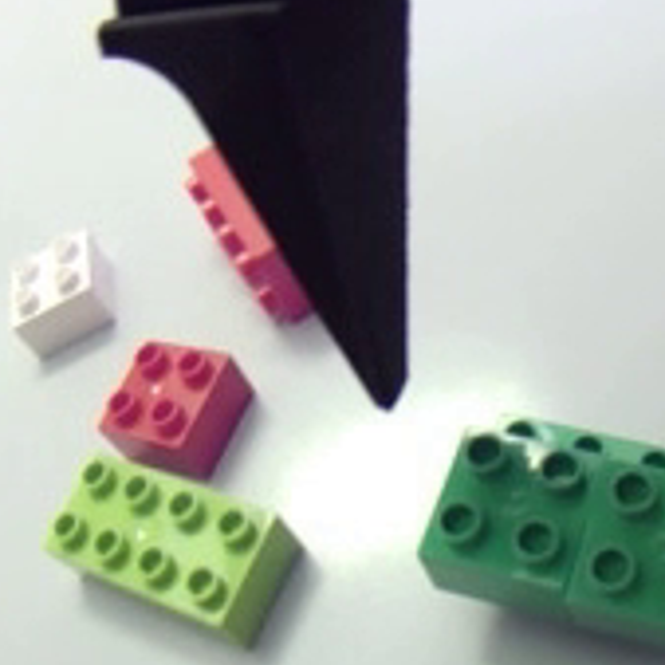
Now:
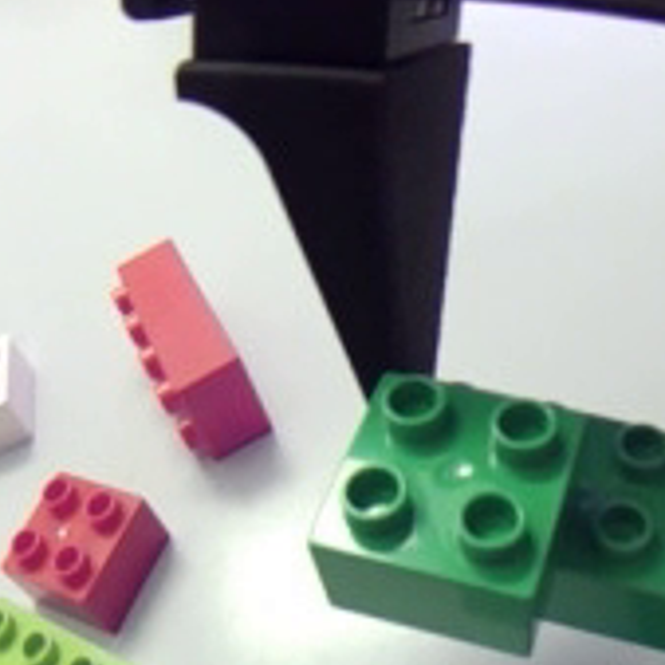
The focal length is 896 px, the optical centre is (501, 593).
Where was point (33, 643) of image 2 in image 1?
[134, 486]
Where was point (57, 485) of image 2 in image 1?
[147, 351]
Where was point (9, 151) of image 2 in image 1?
[62, 76]
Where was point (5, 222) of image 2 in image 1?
[67, 137]
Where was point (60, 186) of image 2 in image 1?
[118, 102]
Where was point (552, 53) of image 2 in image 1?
out of view
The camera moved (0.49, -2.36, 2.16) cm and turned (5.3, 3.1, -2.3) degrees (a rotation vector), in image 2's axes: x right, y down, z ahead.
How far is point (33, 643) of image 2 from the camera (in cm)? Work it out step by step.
In image 1: (134, 486)
Lens distortion: too large to triangulate
Estimated depth ≈ 19.1 cm
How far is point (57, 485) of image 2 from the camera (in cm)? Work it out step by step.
In image 1: (147, 351)
Lens distortion: too large to triangulate
Estimated depth ≈ 21.0 cm
